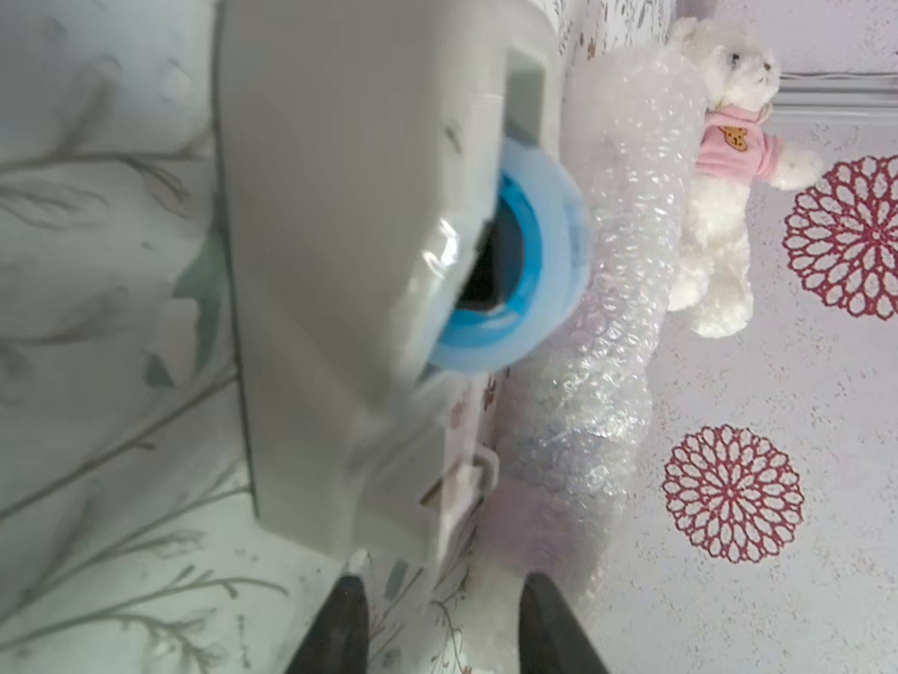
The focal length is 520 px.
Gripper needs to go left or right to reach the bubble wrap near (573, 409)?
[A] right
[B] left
A
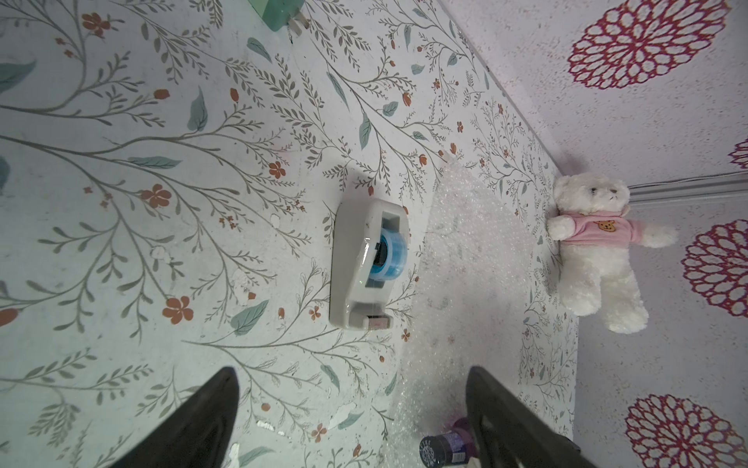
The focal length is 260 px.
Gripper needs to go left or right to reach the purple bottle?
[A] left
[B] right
B
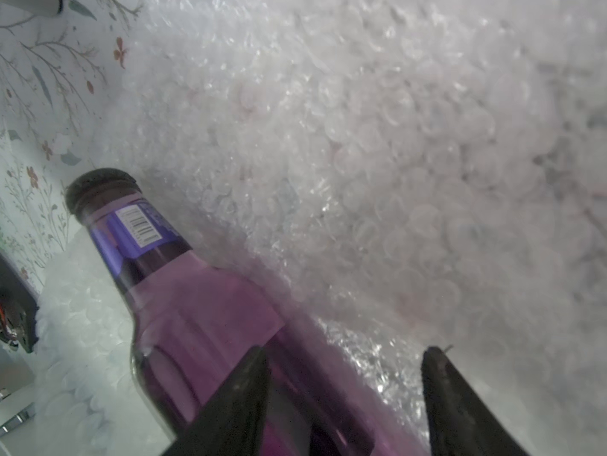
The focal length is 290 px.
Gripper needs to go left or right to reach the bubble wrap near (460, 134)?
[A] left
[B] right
B
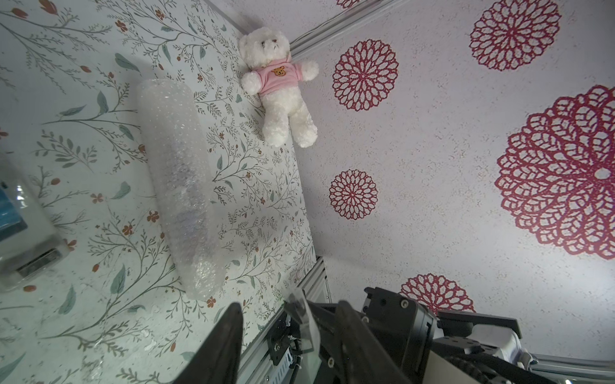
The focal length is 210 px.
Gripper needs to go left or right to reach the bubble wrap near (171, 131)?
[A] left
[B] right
A
